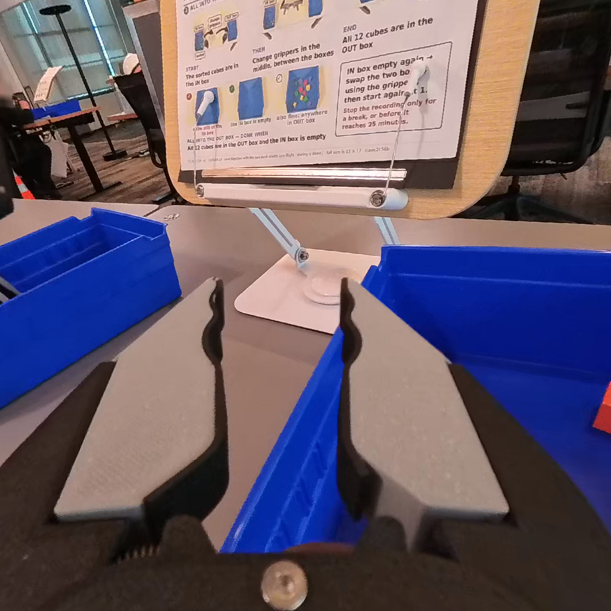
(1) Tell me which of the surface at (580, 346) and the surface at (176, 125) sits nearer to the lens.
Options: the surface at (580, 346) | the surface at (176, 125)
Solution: the surface at (580, 346)
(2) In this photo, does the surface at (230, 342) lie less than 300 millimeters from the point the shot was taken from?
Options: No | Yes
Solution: No
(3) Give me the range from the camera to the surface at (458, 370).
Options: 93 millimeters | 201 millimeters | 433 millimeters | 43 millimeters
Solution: 93 millimeters
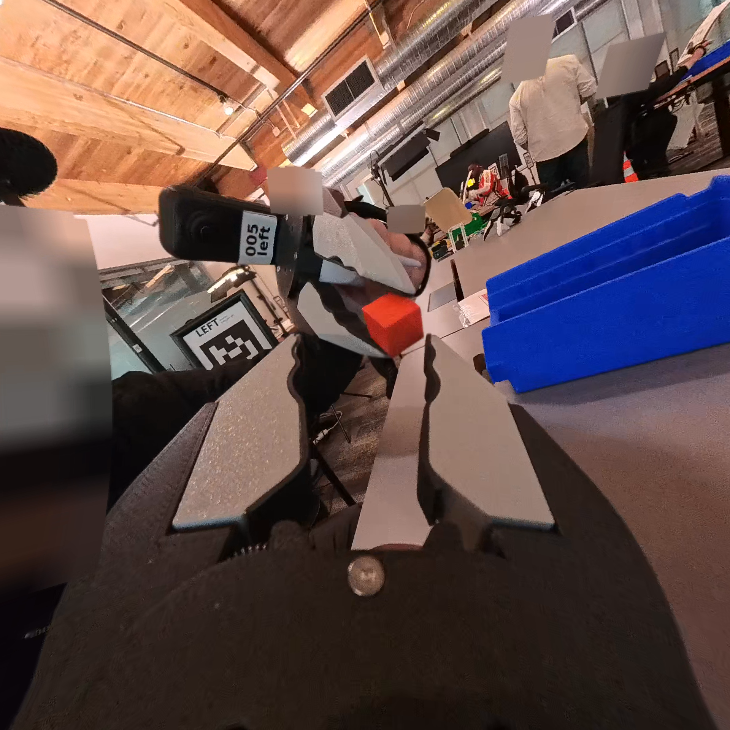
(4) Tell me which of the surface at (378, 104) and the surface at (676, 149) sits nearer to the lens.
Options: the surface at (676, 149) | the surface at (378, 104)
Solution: the surface at (676, 149)
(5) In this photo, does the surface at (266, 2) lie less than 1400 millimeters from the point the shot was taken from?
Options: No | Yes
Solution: No
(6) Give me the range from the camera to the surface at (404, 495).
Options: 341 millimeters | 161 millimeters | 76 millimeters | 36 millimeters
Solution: 341 millimeters
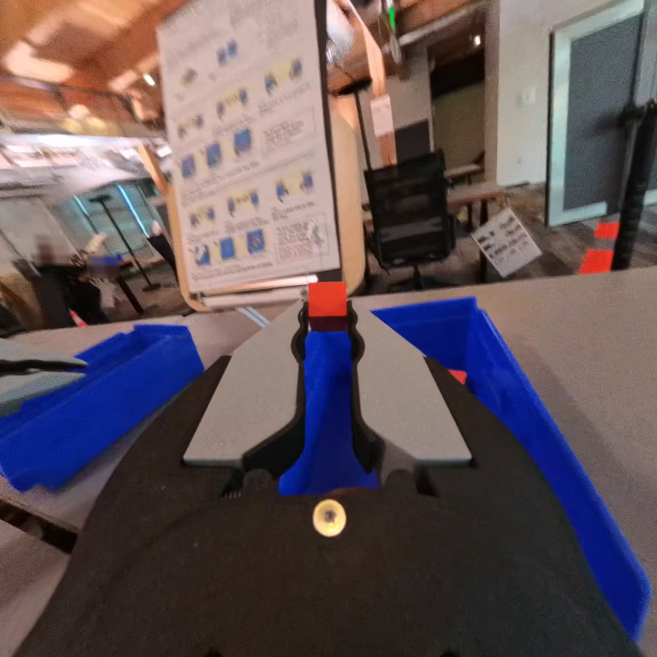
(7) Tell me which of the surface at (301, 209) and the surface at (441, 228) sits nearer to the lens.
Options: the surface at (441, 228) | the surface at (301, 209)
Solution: the surface at (301, 209)
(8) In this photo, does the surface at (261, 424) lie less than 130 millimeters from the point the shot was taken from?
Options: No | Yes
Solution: Yes
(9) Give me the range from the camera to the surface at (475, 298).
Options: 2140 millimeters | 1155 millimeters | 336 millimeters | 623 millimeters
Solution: 336 millimeters
